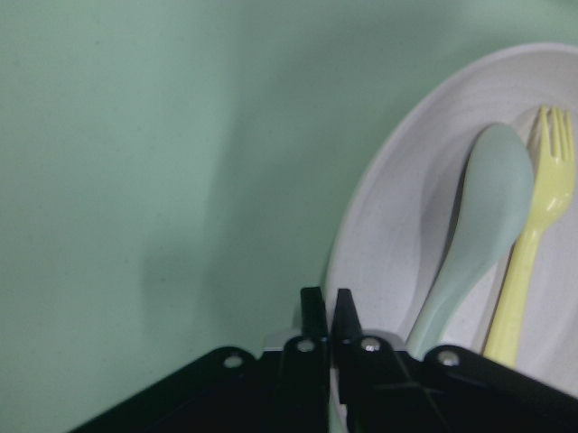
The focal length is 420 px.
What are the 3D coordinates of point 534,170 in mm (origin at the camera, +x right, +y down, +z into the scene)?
(106, -20, 188)

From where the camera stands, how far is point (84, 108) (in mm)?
131

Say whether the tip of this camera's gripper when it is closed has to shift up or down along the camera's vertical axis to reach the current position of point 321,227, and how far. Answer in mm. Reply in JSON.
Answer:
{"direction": "up", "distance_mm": 34}

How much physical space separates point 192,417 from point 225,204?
7.3cm

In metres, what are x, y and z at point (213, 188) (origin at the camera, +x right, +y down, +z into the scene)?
(-0.029, -0.010, 0.149)

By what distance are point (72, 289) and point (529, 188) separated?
0.589 ft

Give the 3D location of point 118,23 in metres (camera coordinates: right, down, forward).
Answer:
(-0.055, -0.059, 0.131)

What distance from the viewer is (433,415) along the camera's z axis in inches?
3.11

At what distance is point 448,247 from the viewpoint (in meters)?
0.19

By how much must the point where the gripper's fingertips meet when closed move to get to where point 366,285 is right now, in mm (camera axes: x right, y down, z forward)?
(17, -9, 16)

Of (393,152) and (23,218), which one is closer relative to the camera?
(23,218)

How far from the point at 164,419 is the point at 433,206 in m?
0.13

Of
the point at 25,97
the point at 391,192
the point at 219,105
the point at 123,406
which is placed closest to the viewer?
the point at 123,406

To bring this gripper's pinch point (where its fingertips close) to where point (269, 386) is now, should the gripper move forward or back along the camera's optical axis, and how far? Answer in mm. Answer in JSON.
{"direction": "back", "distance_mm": 66}

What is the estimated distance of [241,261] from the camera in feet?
0.52

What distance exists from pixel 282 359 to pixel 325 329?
2.3 centimetres

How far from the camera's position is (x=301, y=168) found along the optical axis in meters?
0.16

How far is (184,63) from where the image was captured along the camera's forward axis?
0.14 meters

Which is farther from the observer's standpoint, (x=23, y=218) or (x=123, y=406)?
(x=23, y=218)

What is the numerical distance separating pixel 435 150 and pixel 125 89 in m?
0.12

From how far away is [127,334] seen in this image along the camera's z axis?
0.480ft

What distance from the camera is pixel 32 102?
0.13m

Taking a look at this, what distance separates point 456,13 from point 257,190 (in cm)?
11.1

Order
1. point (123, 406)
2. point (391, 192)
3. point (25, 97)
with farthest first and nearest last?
point (391, 192), point (25, 97), point (123, 406)

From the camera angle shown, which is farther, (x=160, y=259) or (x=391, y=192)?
(x=391, y=192)

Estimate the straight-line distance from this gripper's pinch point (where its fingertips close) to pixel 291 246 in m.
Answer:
0.03

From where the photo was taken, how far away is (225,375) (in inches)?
4.02
